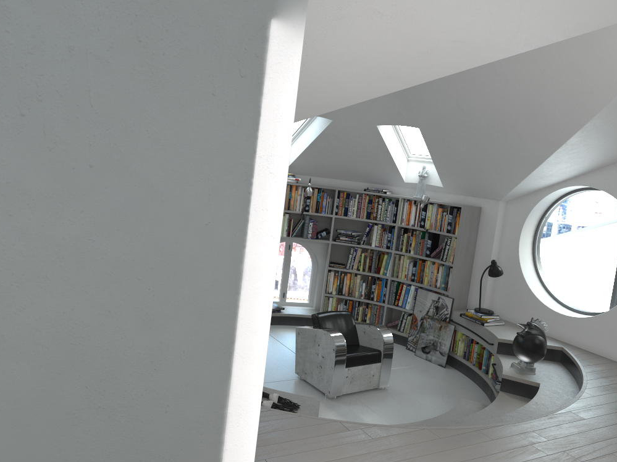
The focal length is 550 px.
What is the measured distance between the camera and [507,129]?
541cm

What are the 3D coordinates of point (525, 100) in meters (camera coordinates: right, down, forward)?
(1.93, -1.17, 4.84)

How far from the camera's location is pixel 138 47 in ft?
6.46

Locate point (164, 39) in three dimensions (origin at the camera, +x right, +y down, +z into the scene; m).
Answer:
(-0.53, -0.71, 2.01)

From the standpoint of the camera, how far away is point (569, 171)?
594cm

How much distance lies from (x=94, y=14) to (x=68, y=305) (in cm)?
104

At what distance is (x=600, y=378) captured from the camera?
5117 mm

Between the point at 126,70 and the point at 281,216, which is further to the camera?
the point at 281,216

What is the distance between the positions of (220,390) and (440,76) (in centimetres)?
244

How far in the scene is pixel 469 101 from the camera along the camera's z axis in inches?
212

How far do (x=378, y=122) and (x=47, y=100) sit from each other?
5.27 m

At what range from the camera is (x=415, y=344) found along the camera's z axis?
7.40m

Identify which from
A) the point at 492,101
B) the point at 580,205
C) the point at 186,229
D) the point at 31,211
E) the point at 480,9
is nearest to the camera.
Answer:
the point at 31,211

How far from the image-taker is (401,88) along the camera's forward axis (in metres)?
3.70

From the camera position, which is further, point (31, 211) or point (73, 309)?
point (73, 309)

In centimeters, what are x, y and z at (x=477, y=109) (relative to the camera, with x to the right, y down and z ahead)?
(169, -121, 543)

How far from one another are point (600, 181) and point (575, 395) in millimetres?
2320

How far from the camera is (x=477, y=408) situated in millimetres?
5386

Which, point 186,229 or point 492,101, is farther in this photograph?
point 492,101

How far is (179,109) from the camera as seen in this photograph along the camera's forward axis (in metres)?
2.08

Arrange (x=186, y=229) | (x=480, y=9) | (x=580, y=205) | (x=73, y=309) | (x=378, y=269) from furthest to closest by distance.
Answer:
(x=580, y=205) > (x=378, y=269) > (x=480, y=9) > (x=186, y=229) > (x=73, y=309)

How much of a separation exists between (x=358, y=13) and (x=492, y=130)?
10.5ft

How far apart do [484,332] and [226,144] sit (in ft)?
16.7
